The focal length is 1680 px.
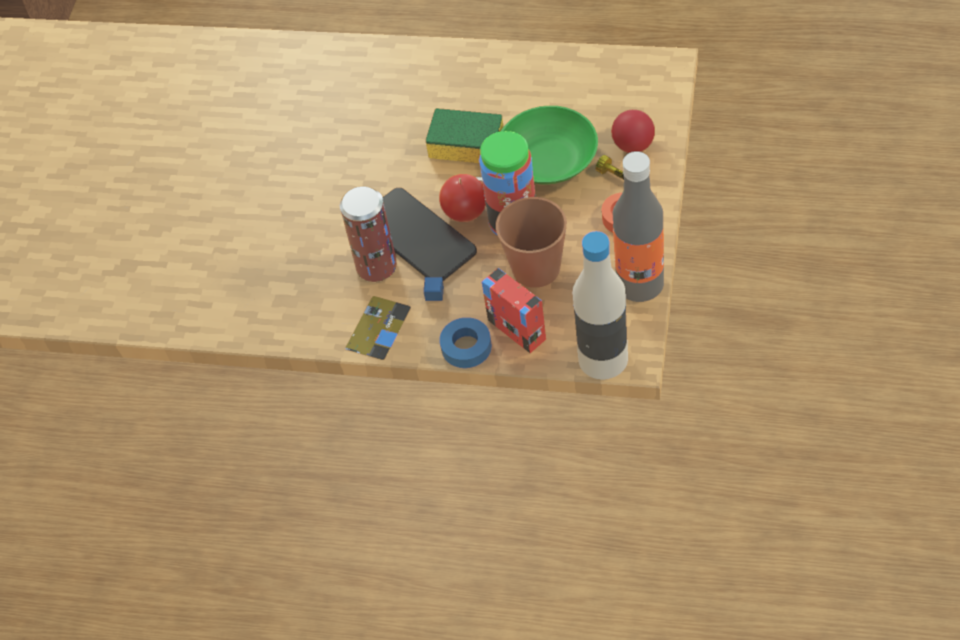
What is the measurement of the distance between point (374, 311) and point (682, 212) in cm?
134.7

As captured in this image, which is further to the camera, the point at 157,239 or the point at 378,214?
the point at 157,239

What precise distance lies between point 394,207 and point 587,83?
0.33 meters

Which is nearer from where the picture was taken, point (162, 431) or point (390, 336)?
point (390, 336)

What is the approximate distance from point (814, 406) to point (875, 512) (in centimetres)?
23.5

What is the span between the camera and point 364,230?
2047 mm

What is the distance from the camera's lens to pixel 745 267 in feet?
10.63

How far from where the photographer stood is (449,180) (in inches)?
84.81

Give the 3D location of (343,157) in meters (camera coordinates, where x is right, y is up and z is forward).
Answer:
(-0.184, 0.219, 2.265)

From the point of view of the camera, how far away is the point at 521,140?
2058mm

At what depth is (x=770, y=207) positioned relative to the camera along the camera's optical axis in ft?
10.88

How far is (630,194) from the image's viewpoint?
6.355 feet

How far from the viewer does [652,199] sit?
6.412ft

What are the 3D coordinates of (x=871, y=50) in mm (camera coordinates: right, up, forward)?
(822, 566, 3531)

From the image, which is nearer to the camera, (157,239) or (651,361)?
(651,361)

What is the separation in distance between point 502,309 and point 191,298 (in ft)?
1.36

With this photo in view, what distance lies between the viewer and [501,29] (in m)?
3.67
